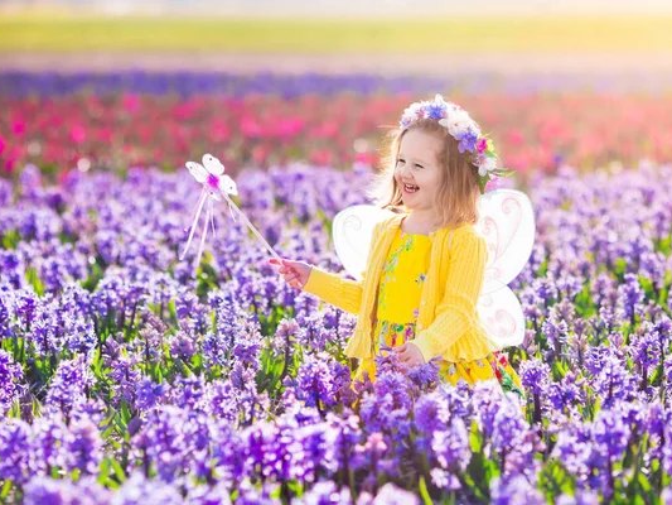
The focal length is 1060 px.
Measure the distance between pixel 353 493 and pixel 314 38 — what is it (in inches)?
2362

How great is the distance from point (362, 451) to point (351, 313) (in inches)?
79.1

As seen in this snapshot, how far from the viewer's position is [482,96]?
23.1 meters

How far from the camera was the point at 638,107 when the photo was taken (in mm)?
19929

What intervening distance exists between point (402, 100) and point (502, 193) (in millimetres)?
16261

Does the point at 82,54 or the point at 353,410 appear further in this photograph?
the point at 82,54

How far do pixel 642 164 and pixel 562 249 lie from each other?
5650 mm

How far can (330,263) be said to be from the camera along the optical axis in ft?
25.0

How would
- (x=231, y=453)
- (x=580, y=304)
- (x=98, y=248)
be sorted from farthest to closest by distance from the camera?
(x=98, y=248), (x=580, y=304), (x=231, y=453)

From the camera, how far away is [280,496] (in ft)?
14.3

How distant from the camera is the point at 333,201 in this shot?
417 inches

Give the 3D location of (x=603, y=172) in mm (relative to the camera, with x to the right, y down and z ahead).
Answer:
(3310, -991, 13080)

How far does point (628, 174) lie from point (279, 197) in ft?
13.6

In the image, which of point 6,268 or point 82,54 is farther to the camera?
point 82,54

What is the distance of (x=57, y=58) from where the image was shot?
41.8m

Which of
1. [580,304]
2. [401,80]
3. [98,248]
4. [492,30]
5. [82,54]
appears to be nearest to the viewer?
[580,304]

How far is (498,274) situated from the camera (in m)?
5.68

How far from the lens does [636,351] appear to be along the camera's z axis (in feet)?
18.3

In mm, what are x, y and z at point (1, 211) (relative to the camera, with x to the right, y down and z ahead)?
(-3219, -395, 10201)

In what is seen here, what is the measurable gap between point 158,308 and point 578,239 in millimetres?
3494

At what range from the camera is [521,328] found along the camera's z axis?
560 cm

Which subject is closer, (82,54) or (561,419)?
(561,419)

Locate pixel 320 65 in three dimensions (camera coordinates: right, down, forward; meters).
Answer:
(-0.55, -6.76, 38.19)
